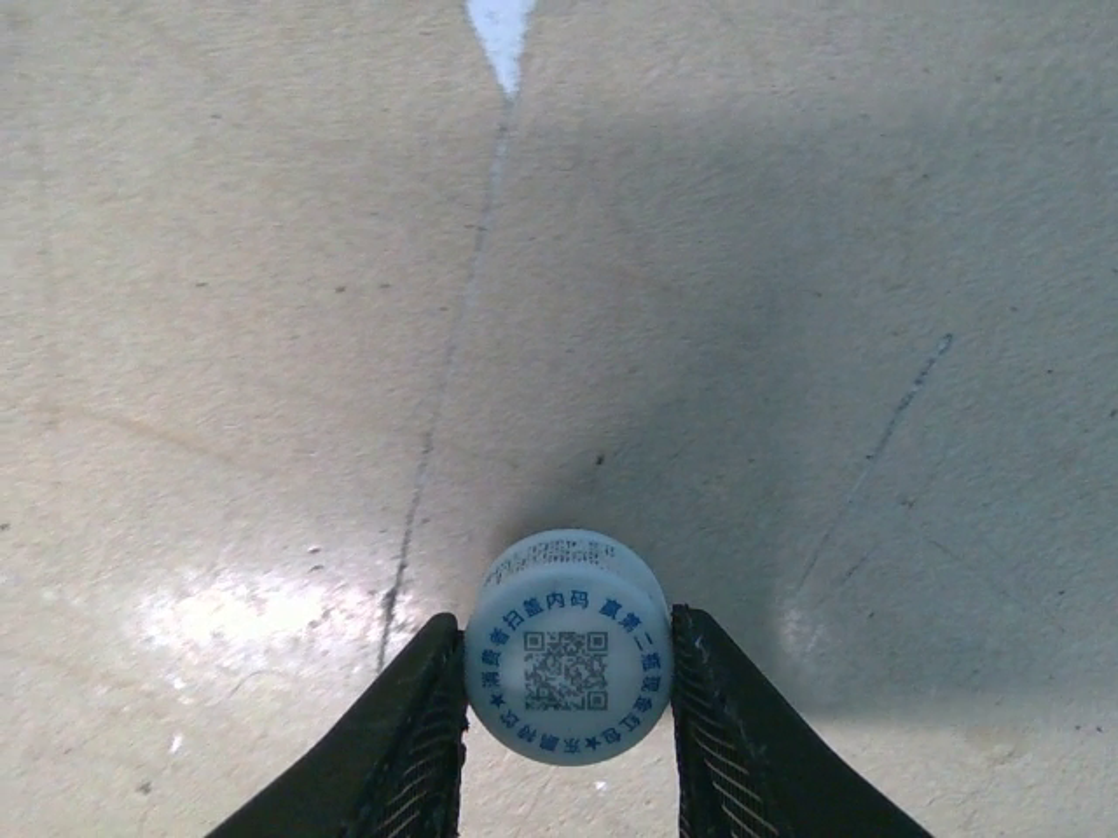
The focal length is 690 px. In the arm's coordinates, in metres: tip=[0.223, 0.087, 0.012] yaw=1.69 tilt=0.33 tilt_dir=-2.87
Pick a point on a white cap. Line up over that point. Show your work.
White cap: at (568, 652)
Going straight down, the gripper lands at: (569, 648)
Offset right in the picture ≈ 0.000 m
Offset up in the picture ≈ 0.003 m
Picture right, in the arm's axes = (cos(yaw), sin(yaw)) = (cos(1.69), sin(1.69)) = (-0.119, 0.993)
Picture up, in the arm's axes = (-sin(yaw), cos(yaw)) = (-0.993, -0.119)
Move = offset right × picture right + offset up × picture up = 0.000 × (-0.119, 0.993) + 0.003 × (-0.993, -0.119) = (-0.003, 0.000) m
New position = tip + move = (0.223, 0.087) + (-0.003, 0.000) = (0.220, 0.087) m
Distance to move = √((-0.003)² + 0.000²) = 0.003 m
Lined up before moving (within 0.02 m)? 0.003 < 0.02, so yes
